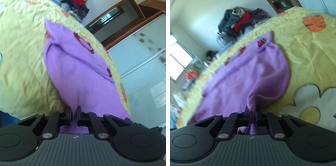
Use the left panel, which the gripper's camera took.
Query: What's the camera's distance to the yellow bedspread near (13, 71) (centimeters)?
Result: 14 cm
Query: Camera distance of the spot at pixel (92, 48) (centimeters)?
Result: 60 cm
Query: Is the distance from the camera to the spot at pixel (141, 29) smaller than the distance from the camera to the spot at pixel (43, 40)?
Result: Nope
Query: What's the distance from my viewpoint to the spot at pixel (92, 12) (centimeters)?
Result: 204 cm
Query: Estimate depth: the spot at pixel (140, 49). (in centimeters)
Result: 115 cm
Query: I'd like the distance from the camera to the spot at pixel (119, 42). (in centimeters)
Result: 160 cm
